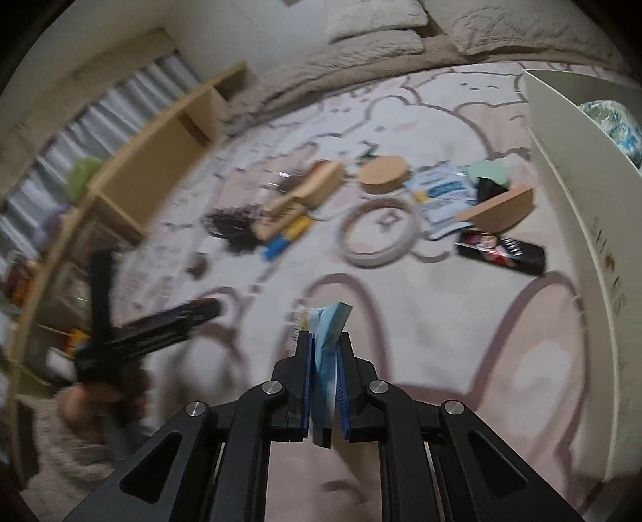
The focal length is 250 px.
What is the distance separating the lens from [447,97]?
333mm

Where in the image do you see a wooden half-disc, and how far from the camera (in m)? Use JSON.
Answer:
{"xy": [501, 206], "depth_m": 0.160}

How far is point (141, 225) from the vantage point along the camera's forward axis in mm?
813

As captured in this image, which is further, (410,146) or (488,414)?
(410,146)

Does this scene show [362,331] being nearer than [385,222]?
Yes

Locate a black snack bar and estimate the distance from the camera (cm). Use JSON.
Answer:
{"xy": [501, 251], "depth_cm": 15.5}

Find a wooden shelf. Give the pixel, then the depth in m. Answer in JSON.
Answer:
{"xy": [152, 160], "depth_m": 0.815}

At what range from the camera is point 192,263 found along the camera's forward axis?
1.244 ft

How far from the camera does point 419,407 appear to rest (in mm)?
65

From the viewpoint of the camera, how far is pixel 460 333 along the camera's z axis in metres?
0.152

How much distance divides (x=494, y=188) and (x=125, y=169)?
1158 mm

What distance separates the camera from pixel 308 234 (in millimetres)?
305

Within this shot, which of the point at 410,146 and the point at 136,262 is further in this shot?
the point at 136,262

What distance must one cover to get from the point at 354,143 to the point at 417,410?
1.381 feet

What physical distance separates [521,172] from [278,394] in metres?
0.297

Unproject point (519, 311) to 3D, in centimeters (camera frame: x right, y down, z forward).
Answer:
(13.8, 2.4, 13.4)

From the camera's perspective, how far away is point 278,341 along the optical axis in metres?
0.231

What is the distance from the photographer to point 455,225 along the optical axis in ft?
0.643

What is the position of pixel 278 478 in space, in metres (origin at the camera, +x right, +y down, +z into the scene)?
(-0.036, 0.161, 0.148)

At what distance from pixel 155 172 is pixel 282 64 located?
69.4cm

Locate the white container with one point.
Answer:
(569, 193)
